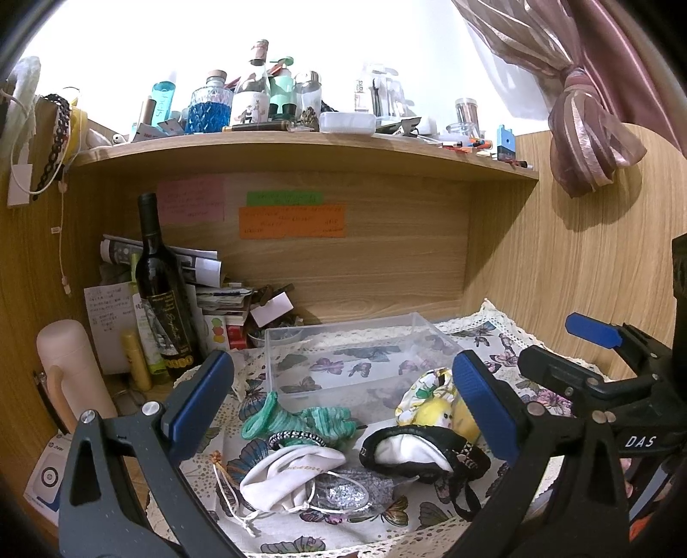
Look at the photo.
Operator: Is the list [the dark wine bottle located at (158, 270), the orange sticky note located at (265, 221)] already sorted by image x from largest to smallest, with x growing rightward?
[1] yes
[2] no
Robot: 2
Operator: If someone accidentally deleted half the image and the pink sticky note located at (194, 200) survived, which half went, left or right?
[1] left
[2] right
Robot: 2
Operator: Assuming they are the same real size, which would fill less of this camera's frame, the dark wine bottle located at (158, 270) or the orange sticky note located at (265, 221)?
[1] the dark wine bottle
[2] the orange sticky note
Robot: 2
Operator: The pink sticky note located at (194, 200) sits toward which compass direction, east or west, if this photo was taken with the camera level and looking south?
[1] west
[2] east
Robot: 2
Operator: Suppose one were moved onto the camera's line of sight to the other, both keeping their distances. Which of the pink sticky note located at (194, 200) or the dark wine bottle located at (158, 270) would be blocked?
[1] the pink sticky note
[2] the dark wine bottle
Robot: 1
